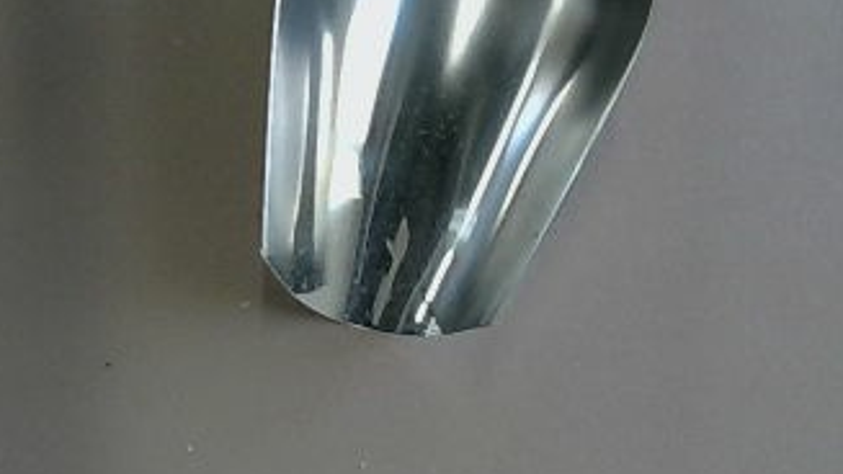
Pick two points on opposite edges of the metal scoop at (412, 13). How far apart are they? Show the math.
Real size ~ 9.6 cm
Edges: (274, 1), (643, 35)
Size in the image = sqrt((643 - 274)**2 + (35 - 1)**2) = 371 px
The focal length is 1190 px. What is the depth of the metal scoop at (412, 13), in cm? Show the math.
Distance = focal length * real size / size in the image = 1190 * 9.6 / 371 = 30.8 cm
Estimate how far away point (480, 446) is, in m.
0.349
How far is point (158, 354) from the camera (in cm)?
34.2
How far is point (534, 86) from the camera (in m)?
0.319
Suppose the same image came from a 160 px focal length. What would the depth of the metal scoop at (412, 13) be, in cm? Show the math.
Distance = focal length * real size / size in the image = 160 * 9.6 / 371 = 4.1 cm
